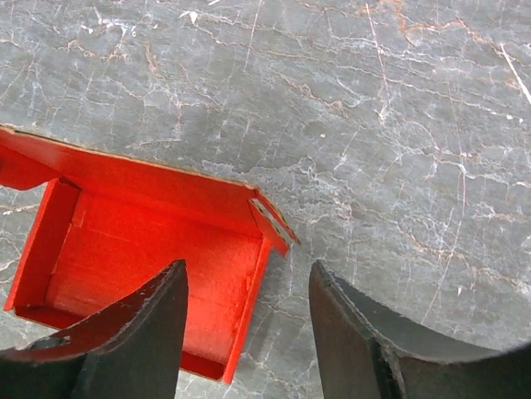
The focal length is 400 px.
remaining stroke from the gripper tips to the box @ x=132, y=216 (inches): 3.0
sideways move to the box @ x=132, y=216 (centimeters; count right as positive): -7.1
